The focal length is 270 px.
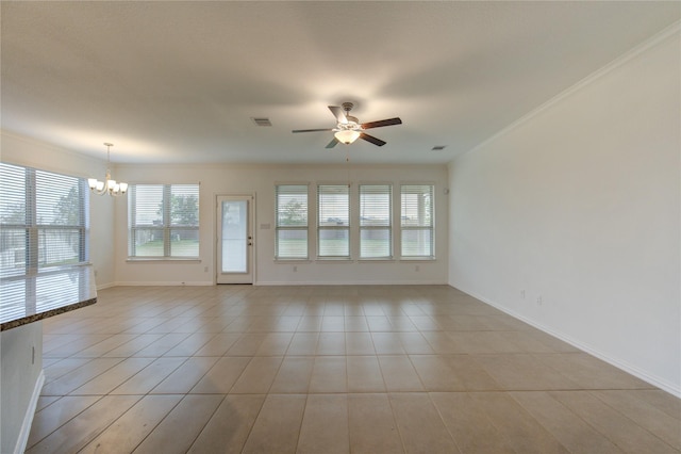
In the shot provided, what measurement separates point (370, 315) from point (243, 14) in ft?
12.1

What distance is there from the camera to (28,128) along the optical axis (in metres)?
3.92

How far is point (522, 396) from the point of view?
6.89 ft

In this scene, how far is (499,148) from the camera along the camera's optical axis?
168 inches

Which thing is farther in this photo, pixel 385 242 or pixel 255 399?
pixel 385 242

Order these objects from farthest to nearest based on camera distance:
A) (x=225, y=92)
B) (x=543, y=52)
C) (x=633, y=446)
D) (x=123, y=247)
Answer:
(x=123, y=247) → (x=225, y=92) → (x=543, y=52) → (x=633, y=446)

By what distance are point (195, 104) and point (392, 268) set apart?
4833 mm

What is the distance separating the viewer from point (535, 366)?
255cm

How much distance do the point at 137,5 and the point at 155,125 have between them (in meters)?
2.39

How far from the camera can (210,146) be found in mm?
4812

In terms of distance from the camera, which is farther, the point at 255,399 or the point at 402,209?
the point at 402,209

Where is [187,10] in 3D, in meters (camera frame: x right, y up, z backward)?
(-1.03, 1.46, -1.82)

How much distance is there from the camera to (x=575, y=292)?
2951mm

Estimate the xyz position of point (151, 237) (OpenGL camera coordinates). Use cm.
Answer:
(-436, -23, -623)

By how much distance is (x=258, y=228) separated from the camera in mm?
6250

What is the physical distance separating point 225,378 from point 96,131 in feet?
13.8

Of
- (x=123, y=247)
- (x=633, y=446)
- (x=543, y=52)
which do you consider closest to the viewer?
(x=633, y=446)

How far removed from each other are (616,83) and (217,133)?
15.6 feet

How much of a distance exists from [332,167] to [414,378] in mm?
4766

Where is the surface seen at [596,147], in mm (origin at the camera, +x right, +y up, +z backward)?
(2561, 793, -2701)

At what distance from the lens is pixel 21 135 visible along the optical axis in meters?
4.22

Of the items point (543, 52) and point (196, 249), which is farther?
point (196, 249)

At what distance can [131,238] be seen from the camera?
619cm
